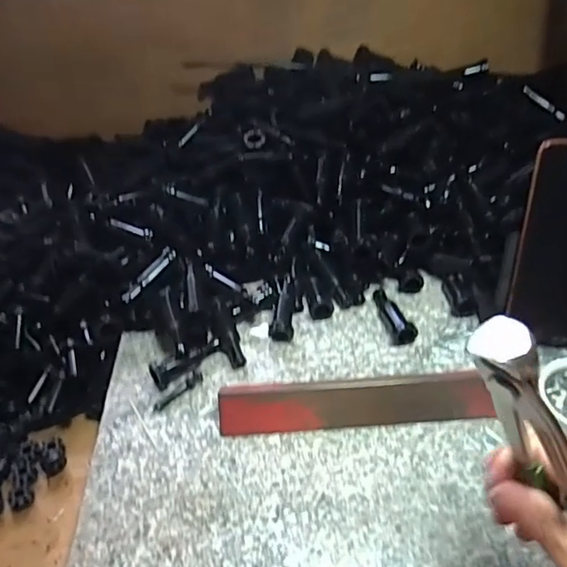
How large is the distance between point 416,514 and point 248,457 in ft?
0.439

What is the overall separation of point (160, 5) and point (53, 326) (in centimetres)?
45.7

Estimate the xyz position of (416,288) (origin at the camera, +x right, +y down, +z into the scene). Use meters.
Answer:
(0.135, 0.006, 0.549)

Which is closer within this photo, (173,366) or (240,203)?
(173,366)

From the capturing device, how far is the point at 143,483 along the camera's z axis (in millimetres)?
407

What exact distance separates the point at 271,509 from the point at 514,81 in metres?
0.575

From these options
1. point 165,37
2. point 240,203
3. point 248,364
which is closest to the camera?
point 248,364

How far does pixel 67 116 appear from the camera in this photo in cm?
76.1

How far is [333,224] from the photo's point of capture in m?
0.578

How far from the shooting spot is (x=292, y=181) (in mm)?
595

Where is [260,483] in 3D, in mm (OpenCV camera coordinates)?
(-18, 154, 405)

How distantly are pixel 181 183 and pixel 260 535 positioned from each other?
353mm

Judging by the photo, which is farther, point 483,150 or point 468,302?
point 483,150

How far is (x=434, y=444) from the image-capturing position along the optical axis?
42.6 cm

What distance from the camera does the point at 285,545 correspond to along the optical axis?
37.1 cm

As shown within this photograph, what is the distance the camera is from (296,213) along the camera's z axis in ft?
1.873

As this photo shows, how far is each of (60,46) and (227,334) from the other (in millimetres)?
487

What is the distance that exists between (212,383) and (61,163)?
0.382 m

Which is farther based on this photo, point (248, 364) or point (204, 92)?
point (204, 92)

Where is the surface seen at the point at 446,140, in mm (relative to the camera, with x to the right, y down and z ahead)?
(183, -159, 612)

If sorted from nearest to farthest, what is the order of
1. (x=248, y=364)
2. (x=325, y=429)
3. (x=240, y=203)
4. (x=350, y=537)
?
1. (x=350, y=537)
2. (x=325, y=429)
3. (x=248, y=364)
4. (x=240, y=203)

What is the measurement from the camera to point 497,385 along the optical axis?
0.214 metres

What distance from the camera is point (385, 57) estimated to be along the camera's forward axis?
67.2 centimetres
